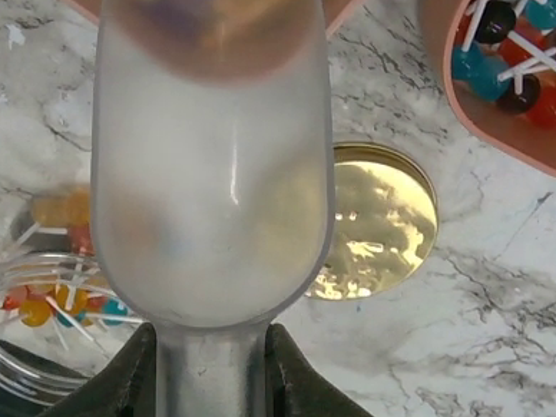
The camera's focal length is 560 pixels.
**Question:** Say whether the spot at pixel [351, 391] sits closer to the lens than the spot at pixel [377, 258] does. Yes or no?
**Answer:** No.

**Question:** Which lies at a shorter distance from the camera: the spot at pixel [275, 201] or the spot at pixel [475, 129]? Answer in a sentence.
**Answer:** The spot at pixel [275, 201] is in front.

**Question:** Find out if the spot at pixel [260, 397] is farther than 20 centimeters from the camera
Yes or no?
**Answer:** No.

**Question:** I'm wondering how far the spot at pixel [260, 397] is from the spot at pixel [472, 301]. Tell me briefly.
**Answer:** Just about 20.9 centimeters.

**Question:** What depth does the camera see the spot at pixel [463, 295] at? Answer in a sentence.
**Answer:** The depth is 30.1 centimeters.

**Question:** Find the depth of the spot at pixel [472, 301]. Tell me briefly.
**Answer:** Around 30.4 centimeters.

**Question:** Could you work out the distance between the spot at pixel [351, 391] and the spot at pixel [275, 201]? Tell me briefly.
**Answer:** Straight line: 25.6 centimeters.

